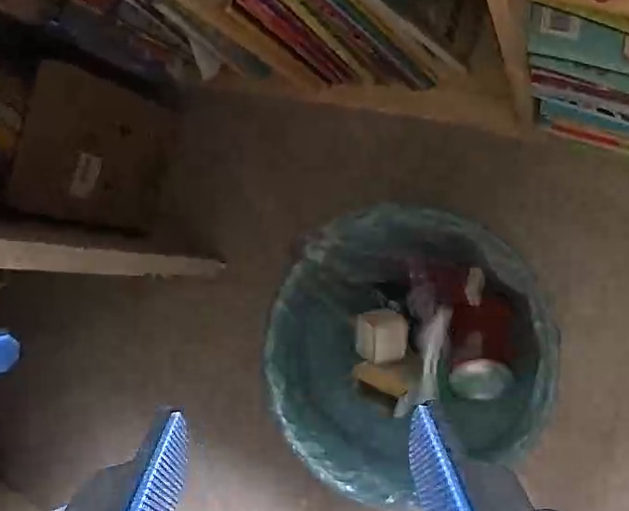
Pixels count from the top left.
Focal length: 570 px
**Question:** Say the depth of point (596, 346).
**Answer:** 62.7 cm.

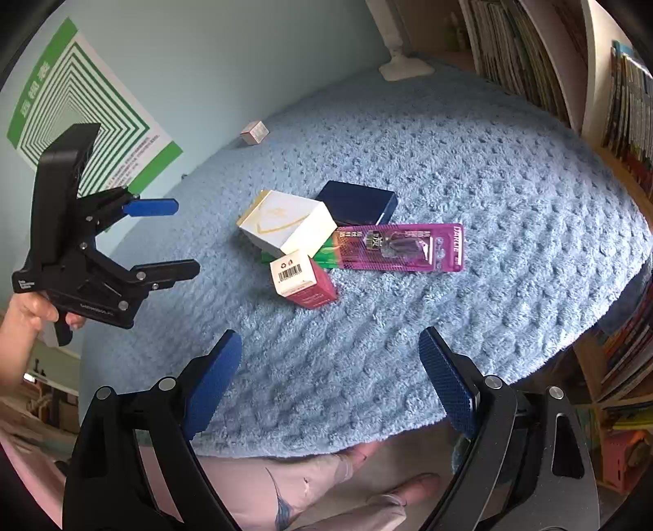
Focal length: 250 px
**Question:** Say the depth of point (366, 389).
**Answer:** 21.4 cm.

